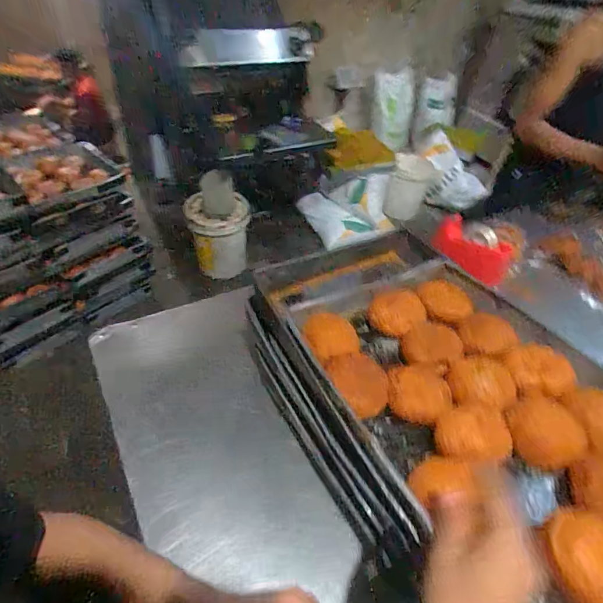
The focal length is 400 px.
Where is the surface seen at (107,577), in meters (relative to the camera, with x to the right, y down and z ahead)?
(-0.152, 0.216, 0.315)

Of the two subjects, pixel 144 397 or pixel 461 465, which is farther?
pixel 144 397

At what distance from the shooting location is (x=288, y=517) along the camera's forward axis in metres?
0.582

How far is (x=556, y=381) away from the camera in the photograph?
0.579m

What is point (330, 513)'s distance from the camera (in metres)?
0.576

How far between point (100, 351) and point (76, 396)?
162 mm

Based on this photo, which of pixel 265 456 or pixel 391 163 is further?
pixel 391 163

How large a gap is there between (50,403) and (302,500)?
1.349 feet

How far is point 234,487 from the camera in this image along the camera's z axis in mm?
610

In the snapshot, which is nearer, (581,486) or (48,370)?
(581,486)

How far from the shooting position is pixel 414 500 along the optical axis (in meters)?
0.425

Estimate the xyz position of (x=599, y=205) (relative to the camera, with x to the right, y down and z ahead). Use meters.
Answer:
(1.080, -0.349, 1.459)

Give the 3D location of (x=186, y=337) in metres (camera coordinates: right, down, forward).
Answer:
(-0.233, 0.074, 0.815)

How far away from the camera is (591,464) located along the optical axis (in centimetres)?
50.1

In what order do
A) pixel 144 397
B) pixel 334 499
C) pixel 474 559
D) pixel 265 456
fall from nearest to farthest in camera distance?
1. pixel 474 559
2. pixel 334 499
3. pixel 265 456
4. pixel 144 397

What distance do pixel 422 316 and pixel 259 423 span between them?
325 mm

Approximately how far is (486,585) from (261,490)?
0.405 metres

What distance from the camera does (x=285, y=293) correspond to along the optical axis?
29.24 inches

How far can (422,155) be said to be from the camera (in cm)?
271.3

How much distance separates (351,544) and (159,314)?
58.3 centimetres

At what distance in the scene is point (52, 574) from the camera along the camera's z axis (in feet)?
1.036

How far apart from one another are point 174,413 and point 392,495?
412 mm

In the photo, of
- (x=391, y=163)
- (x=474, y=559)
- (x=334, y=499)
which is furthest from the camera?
(x=391, y=163)
